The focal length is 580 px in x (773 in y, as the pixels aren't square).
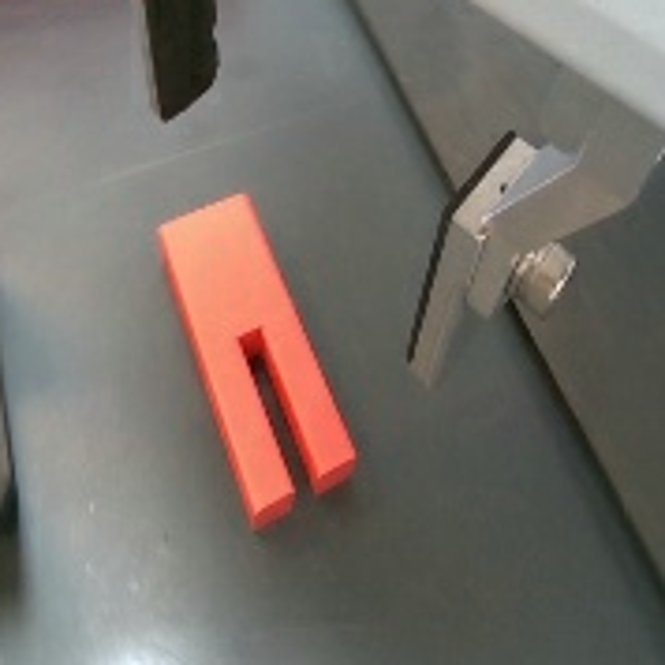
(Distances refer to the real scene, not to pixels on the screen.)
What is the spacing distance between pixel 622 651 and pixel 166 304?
0.193m

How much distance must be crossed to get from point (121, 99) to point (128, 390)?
12.7cm

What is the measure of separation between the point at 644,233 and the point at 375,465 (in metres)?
0.119

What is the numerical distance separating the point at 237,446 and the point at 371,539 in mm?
55

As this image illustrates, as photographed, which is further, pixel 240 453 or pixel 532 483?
pixel 532 483

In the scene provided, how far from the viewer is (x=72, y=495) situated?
0.202 m

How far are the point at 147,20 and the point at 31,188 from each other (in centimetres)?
14.6

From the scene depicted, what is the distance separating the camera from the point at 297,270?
25.6cm

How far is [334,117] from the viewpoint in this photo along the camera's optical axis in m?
0.298

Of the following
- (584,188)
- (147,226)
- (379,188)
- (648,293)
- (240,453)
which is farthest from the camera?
(379,188)

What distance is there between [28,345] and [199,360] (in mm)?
71

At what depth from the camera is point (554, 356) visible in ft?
0.797

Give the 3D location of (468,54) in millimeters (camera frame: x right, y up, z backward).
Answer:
(64, 99, -281)

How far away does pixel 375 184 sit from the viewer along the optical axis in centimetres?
28.3

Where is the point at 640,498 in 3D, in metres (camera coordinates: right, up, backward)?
(0.109, -0.044, -0.220)

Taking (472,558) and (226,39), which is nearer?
(472,558)

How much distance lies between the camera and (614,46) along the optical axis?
0.064 metres

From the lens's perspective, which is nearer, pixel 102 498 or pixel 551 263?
pixel 551 263

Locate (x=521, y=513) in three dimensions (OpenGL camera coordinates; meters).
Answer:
(0.069, -0.050, -0.226)

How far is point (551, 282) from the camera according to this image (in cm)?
10.9

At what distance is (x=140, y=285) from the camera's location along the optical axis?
241 millimetres

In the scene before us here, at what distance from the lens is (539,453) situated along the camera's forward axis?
23.7cm

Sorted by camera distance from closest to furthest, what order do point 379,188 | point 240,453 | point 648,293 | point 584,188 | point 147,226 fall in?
point 584,188, point 240,453, point 648,293, point 147,226, point 379,188
